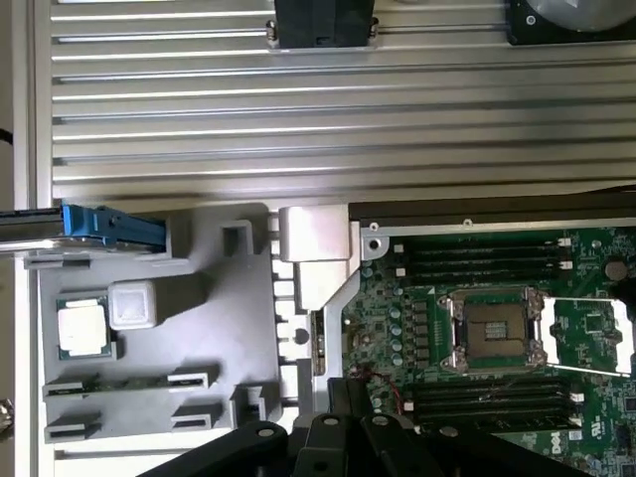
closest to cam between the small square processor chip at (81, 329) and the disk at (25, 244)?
The disk
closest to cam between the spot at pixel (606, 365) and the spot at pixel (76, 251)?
The spot at pixel (76, 251)
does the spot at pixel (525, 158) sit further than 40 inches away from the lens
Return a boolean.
False
